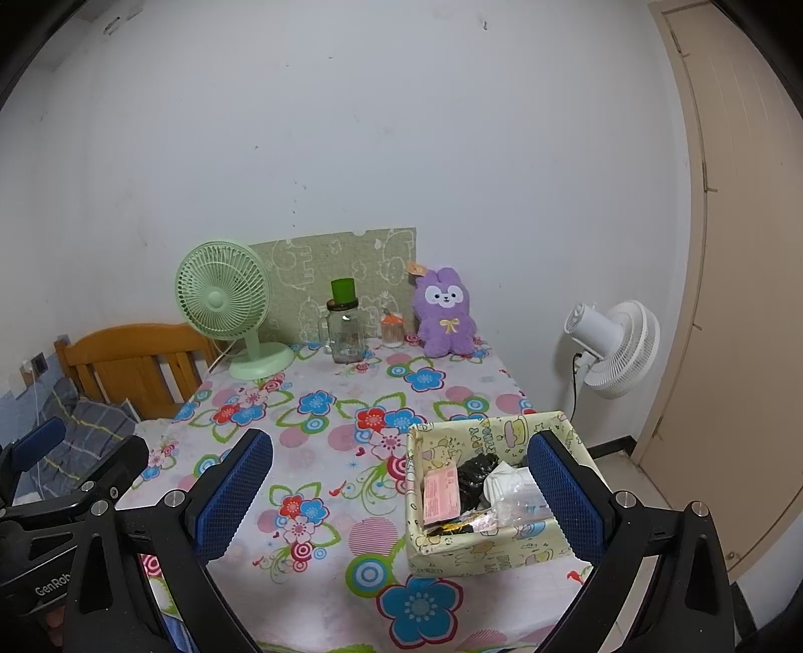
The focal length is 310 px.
Is pulling the purple plush bunny seen at (447, 329) to the right in the photo a way to move it away from the green desk fan seen at (221, 280)?
1. yes
2. no
1. yes
Measured horizontally, which is nearer the right border of the photo: the purple plush bunny seen at (447, 329) or the green desk fan seen at (221, 280)?
1. the green desk fan
2. the purple plush bunny
2. the purple plush bunny
